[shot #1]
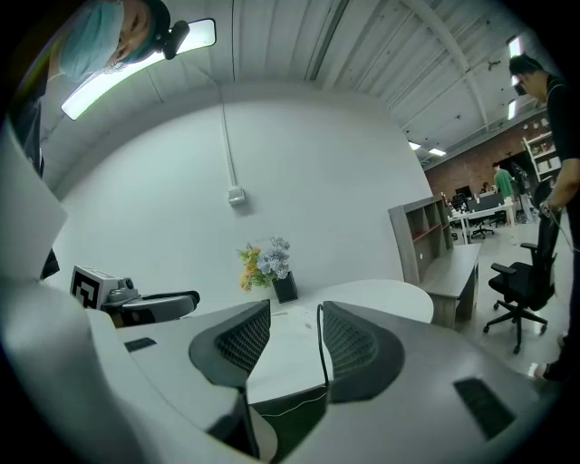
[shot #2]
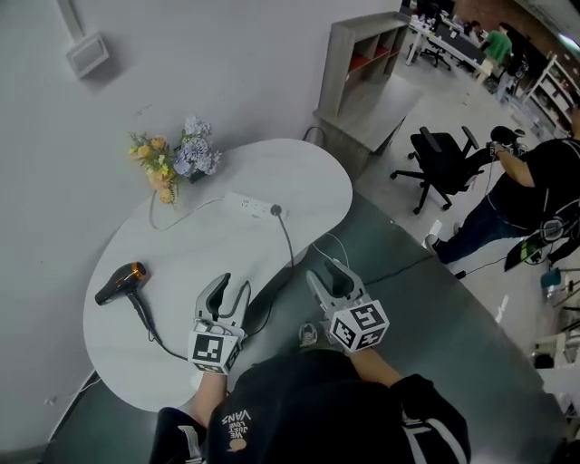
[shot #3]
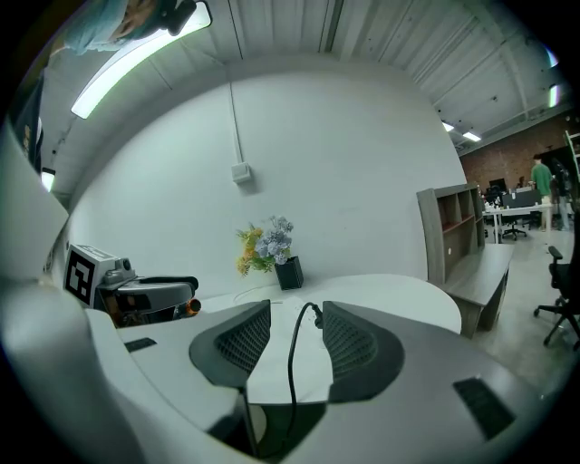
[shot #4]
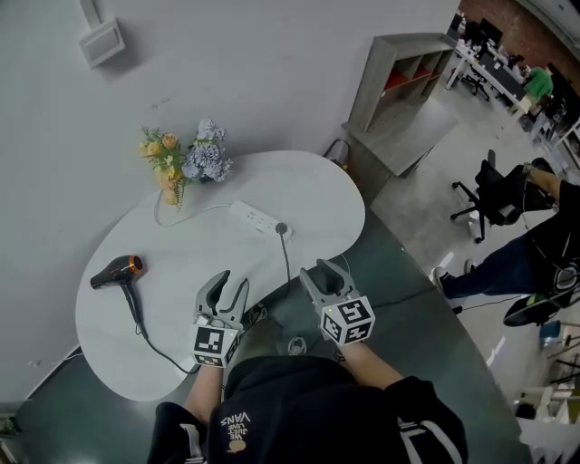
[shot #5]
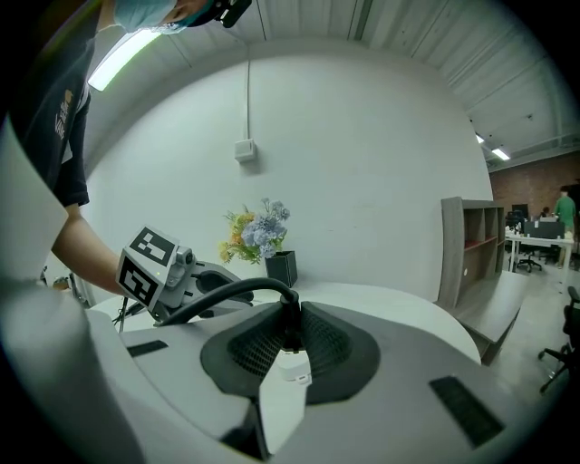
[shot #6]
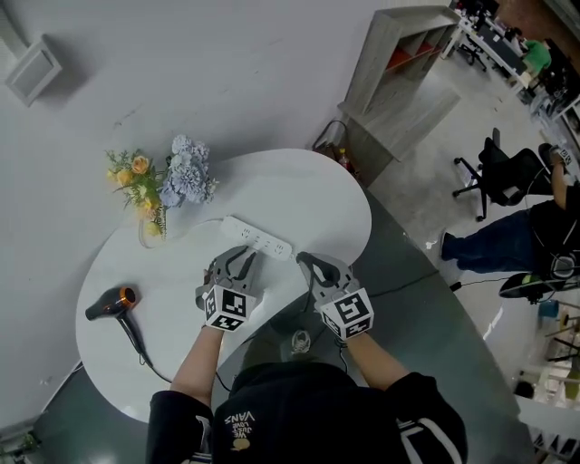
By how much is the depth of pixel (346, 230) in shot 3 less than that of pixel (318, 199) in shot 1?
13.5 centimetres
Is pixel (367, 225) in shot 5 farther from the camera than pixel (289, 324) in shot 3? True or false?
true
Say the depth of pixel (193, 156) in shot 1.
68.6 centimetres
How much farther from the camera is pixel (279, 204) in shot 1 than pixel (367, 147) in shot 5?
21.0 centimetres
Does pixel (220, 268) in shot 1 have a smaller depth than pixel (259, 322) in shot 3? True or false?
false
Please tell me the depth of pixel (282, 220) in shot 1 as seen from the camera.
75.9 centimetres
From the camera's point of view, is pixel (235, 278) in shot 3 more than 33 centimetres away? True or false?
true
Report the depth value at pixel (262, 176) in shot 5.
58.1 centimetres
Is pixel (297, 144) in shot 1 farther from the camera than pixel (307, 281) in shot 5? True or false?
true
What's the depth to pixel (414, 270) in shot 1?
83.1 centimetres
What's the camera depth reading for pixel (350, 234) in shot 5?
58.1 centimetres
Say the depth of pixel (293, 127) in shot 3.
67.9 centimetres
